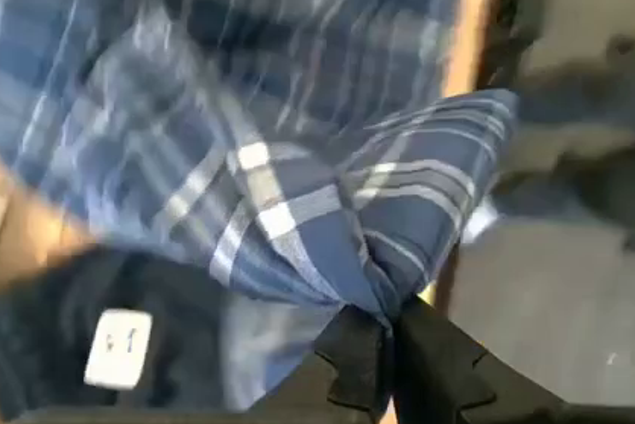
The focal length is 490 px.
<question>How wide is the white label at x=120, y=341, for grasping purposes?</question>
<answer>3.5 centimeters.</answer>
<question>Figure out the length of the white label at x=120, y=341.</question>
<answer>5.6 centimeters.</answer>
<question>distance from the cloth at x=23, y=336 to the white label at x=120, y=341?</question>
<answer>6.1 centimeters.</answer>
